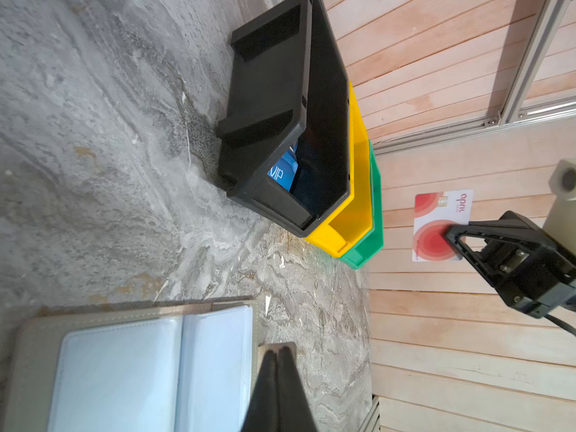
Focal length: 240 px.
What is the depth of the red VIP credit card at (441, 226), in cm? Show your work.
Actual size ≈ 8.0 cm
Edge pixels: (440, 260), (444, 191)
Size in the image = √((444 - 440)² + (260 - 191)²) = 69 px
Depth = focal length · actual size / size in the image = 240 · 8.0 / 69 = 27.8 cm
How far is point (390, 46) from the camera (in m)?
0.54
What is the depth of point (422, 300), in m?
0.70
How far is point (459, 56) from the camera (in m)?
0.55
